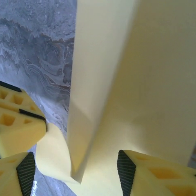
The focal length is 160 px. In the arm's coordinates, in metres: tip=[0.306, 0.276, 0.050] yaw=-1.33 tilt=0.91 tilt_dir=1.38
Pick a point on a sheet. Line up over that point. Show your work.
Sheet: at (147, 81)
Spot straight below the gripper: (113, 142)
Error right in the picture: about 0.024 m
Error up in the picture: about 0.044 m
Picture right, in the arm's axes = (cos(yaw), sin(yaw)) = (cos(-1.33), sin(-1.33)) = (0.238, -0.971)
Picture up, in the arm's axes = (-sin(yaw), cos(yaw)) = (0.971, 0.238)
Move = error right * picture right + error up * picture up = 0.024 * (0.238, -0.971) + 0.044 * (0.971, 0.238) = (0.048, -0.013) m
Goal = tip + move = (0.306, 0.276) + (0.048, -0.013) = (0.354, 0.263) m
Distance to move = sqrt(0.048^2 + (-0.013)^2) = 0.050 m
Lined up before the move (within 0.02 m)? 0.050 >= 0.02, so no
